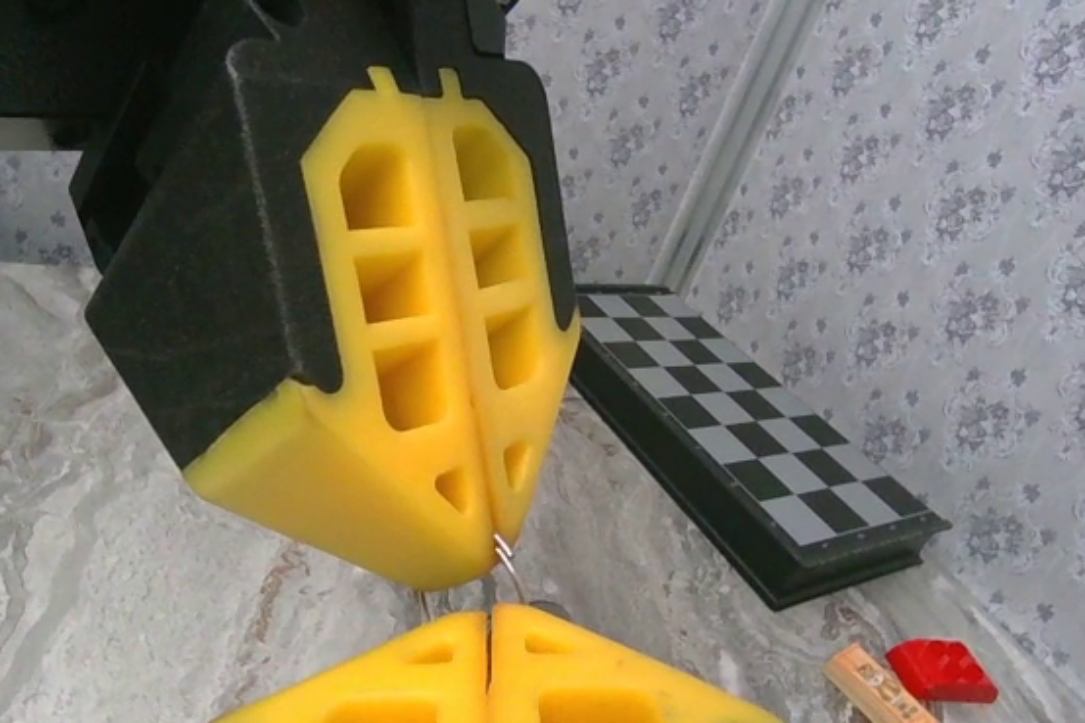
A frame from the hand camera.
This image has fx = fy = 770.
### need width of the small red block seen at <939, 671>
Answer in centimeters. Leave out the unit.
3.6

